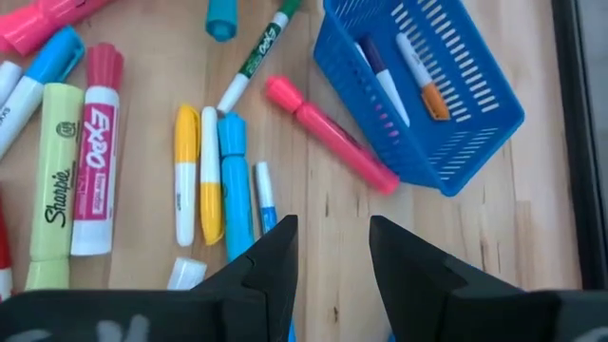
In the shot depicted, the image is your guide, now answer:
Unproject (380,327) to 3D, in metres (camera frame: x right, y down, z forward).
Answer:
(0.058, 0.118, 0.234)

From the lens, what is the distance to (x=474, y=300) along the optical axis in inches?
2.01

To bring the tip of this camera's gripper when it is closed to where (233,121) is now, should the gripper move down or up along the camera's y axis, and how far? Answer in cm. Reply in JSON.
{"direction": "up", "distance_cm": 5.1}

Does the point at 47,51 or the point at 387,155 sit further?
the point at 387,155

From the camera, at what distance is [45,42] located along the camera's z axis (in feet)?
0.568

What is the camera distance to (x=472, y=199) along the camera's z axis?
0.943 feet

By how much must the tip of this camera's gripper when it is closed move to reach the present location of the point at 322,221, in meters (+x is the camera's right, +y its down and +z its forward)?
(0.003, 0.017, 0.119)

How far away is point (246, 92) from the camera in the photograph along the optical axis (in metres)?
0.219

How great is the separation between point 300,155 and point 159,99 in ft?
0.334

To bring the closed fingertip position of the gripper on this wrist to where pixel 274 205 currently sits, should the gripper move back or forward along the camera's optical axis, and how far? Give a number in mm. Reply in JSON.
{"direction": "forward", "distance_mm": 100}

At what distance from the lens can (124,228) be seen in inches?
7.08

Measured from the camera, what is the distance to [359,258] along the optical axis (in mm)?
235

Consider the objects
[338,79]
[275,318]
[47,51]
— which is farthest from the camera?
[338,79]

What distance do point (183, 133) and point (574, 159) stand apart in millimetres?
412

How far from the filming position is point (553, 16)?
378mm

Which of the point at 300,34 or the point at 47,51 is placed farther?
the point at 300,34

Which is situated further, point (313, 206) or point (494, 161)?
point (494, 161)

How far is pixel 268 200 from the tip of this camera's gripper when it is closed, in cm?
10.3

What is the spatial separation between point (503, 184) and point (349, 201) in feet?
0.588

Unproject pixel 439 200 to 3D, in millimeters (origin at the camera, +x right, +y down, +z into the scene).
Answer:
(119, 25, 272)

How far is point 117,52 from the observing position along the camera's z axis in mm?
179

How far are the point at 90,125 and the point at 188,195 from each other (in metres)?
0.064

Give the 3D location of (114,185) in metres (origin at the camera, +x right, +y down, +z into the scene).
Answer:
(-0.107, 0.007, 0.172)

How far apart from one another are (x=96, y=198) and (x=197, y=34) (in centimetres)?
12.5

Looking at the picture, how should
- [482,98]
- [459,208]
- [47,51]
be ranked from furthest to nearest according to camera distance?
[459,208], [482,98], [47,51]

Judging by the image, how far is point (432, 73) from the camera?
0.897 ft

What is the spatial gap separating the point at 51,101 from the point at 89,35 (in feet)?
0.173
